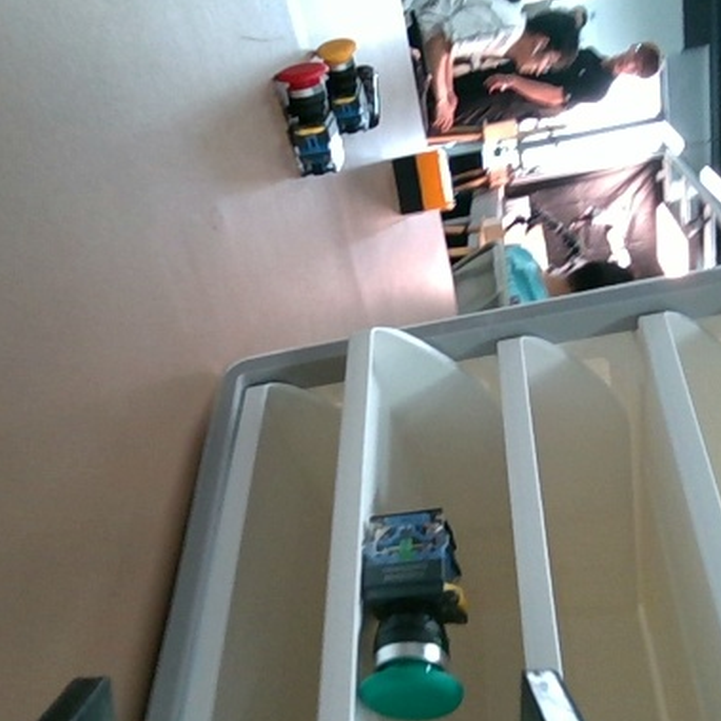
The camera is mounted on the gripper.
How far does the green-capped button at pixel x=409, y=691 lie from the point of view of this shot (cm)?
Roughly 24.5 centimetres.

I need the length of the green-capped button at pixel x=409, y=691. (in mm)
Roughly 35 millimetres.

